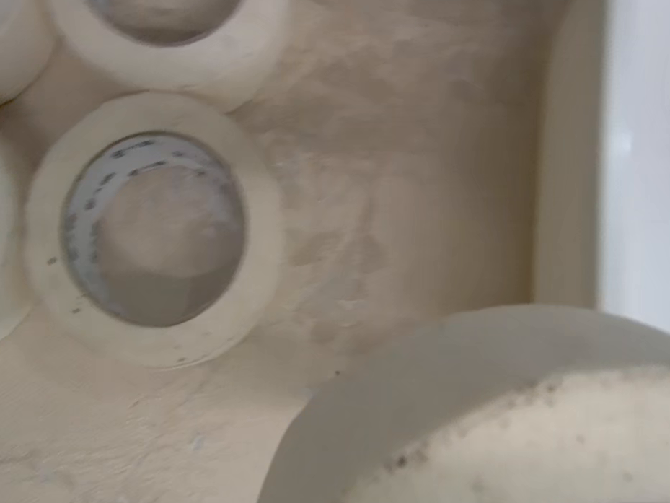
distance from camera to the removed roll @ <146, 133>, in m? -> Roughly 0.215m
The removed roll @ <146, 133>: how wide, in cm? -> Roughly 11.0cm
